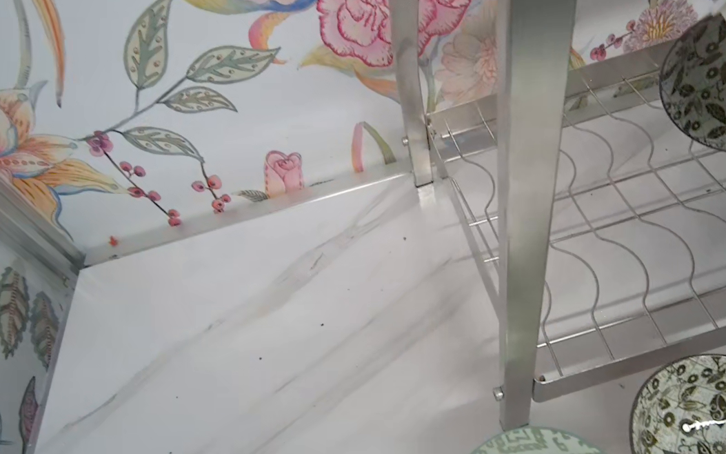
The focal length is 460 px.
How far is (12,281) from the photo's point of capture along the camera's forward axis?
53.5 cm

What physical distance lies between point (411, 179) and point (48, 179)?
15.07 inches

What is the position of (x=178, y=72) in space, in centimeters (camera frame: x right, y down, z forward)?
(-17.2, -13.3, 48.5)

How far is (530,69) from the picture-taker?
0.448 ft

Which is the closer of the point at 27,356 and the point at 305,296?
the point at 305,296

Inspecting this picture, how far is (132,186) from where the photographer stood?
555mm

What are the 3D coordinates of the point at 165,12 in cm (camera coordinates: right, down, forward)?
(-16.8, -17.1, 45.0)

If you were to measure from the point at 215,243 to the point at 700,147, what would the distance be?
0.49 metres

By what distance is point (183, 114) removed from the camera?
1.675 feet

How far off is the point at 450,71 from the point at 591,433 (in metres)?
0.37

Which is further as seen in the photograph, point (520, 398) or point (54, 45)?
point (54, 45)

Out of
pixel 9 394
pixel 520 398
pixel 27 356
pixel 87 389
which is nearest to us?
pixel 520 398

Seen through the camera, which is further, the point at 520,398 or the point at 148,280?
the point at 148,280

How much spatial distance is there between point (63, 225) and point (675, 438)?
2.092 ft

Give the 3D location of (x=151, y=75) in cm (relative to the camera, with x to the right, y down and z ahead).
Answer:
(-19.6, -12.9, 48.2)

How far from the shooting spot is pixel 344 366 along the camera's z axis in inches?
15.55

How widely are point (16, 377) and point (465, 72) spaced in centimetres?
55.5

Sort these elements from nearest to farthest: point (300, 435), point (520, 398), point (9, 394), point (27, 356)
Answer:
point (520, 398) → point (300, 435) → point (9, 394) → point (27, 356)

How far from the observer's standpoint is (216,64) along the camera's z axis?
1.590 ft

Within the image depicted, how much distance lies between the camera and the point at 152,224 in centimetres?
59.2

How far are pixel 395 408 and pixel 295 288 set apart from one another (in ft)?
0.52

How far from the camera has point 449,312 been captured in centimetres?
40.4

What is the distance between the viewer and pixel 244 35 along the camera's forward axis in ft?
1.54
